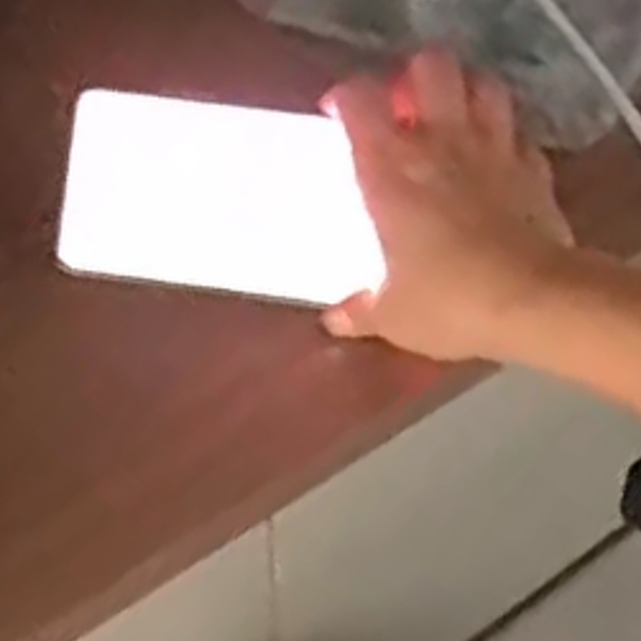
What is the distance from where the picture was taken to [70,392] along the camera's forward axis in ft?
1.780

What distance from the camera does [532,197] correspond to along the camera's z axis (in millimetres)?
540

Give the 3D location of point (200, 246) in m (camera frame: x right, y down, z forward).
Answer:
(-0.048, -0.029, 0.579)

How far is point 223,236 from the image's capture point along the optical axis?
0.577m

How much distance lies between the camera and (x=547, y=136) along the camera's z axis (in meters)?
0.651

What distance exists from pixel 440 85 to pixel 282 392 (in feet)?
0.423

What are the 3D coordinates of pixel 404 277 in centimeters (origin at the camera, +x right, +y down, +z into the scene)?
(2.9, -1.5, 50.4)

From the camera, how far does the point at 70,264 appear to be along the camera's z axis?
585 millimetres

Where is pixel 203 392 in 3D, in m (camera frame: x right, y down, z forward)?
(-0.045, 0.027, 0.547)

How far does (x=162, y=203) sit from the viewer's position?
1.903 ft

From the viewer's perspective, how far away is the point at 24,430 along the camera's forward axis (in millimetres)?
531

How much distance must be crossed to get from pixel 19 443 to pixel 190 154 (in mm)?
135

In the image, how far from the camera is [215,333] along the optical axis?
568 mm

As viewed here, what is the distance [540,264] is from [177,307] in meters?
0.171

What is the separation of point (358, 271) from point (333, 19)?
18.0 centimetres

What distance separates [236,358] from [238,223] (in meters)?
0.056

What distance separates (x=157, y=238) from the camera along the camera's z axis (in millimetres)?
581
